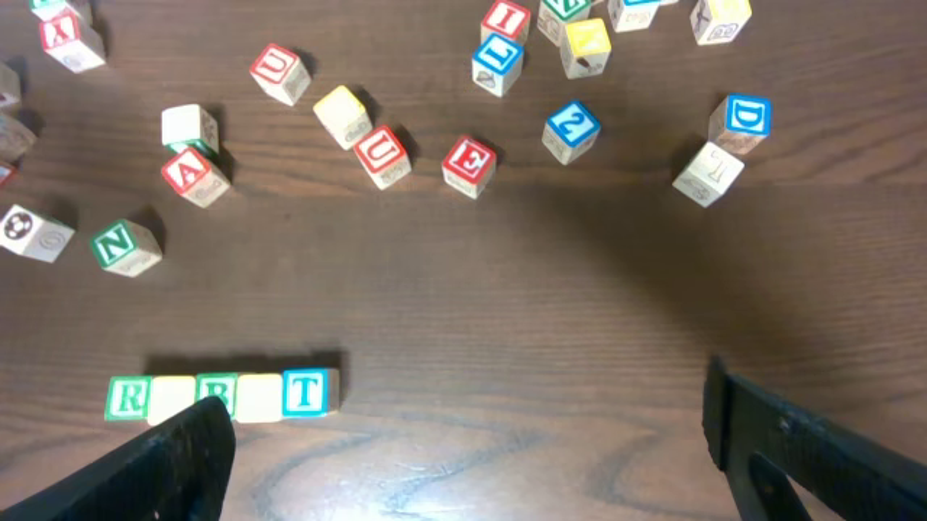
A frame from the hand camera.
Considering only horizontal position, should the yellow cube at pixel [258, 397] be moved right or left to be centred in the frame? Right.
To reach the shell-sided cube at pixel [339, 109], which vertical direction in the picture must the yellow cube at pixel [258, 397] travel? Up.
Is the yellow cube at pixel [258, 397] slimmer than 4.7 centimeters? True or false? True.
